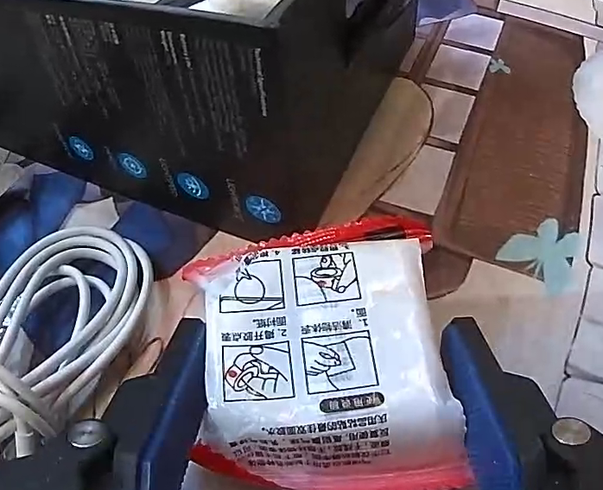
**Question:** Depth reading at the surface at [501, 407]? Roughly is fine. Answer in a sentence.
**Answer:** The range from the camera to the surface at [501, 407] is 85mm.

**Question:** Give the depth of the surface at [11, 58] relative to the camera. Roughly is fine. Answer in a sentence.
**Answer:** Relative to the camera, the surface at [11, 58] sits at a depth of 130mm.

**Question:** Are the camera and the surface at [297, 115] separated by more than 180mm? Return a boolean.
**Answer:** False

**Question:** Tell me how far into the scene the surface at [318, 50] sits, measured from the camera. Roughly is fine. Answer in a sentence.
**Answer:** From the viewpoint of this photo, the surface at [318, 50] is 110mm away.

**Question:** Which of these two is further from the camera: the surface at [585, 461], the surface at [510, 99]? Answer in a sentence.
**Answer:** Between the surface at [585, 461] and the surface at [510, 99], the greater distance from the camera belongs to the surface at [510, 99].

